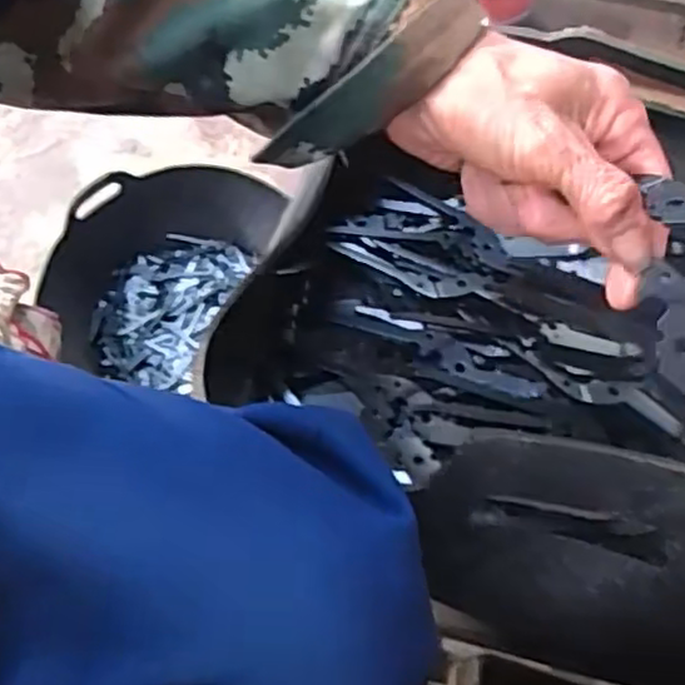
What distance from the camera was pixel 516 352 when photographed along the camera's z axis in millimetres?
473

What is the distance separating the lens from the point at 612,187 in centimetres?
27.8

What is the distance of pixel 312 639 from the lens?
0.825ft

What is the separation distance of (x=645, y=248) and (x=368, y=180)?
287 millimetres

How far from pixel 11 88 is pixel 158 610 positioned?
0.807 ft

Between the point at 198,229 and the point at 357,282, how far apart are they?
2.657 feet

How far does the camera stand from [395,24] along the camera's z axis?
285mm

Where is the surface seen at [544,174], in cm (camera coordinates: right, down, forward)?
(7.5, -6.3, 28.4)

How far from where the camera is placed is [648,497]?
1.169 feet

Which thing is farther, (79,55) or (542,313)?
(542,313)

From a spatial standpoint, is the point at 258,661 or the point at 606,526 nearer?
the point at 258,661

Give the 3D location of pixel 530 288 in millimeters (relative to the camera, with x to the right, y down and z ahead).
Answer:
(117, -36, 490)

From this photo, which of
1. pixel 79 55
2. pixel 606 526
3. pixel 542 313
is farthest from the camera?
pixel 542 313

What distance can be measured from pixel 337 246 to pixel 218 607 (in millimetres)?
306

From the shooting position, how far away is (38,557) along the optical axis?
0.851 ft

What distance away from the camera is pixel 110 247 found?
125.6 cm

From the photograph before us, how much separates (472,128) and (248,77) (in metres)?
0.10

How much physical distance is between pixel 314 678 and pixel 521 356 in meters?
0.27

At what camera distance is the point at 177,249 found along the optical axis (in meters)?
1.28

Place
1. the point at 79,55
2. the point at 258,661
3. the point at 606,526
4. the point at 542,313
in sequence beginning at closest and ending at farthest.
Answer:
the point at 258,661 → the point at 79,55 → the point at 606,526 → the point at 542,313

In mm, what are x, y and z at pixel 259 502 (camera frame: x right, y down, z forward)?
(-29, 53, 283)

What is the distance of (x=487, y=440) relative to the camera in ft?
1.14
